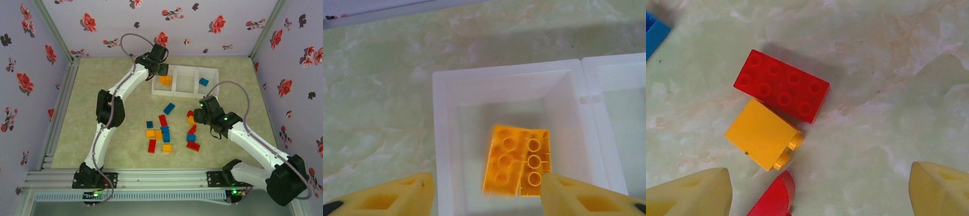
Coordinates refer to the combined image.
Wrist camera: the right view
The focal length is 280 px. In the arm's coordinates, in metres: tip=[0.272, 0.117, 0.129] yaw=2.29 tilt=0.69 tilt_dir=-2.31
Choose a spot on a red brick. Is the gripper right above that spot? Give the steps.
Red brick: at (782, 85)
Going straight down, the gripper lands at: (835, 157)
Gap right in the picture: about -0.035 m
Gap up in the picture: about 0.051 m
Picture right, in the arm's axes = (cos(yaw), sin(yaw)) = (cos(2.29), sin(2.29)) = (-0.659, 0.752)
Picture up, in the arm's axes = (-sin(yaw), cos(yaw)) = (-0.752, -0.659)
Move = gap right * picture right + gap up * picture up = -0.035 * (-0.659, 0.752) + 0.051 * (-0.752, -0.659) = (-0.015, -0.060) m
Target = tip + move = (0.272, 0.117) + (-0.015, -0.060) = (0.257, 0.057) m
Distance to move = sqrt((-0.015)^2 + (-0.060)^2) = 0.062 m
Lined up (within 0.02 m)? 0.062 >= 0.02, so no
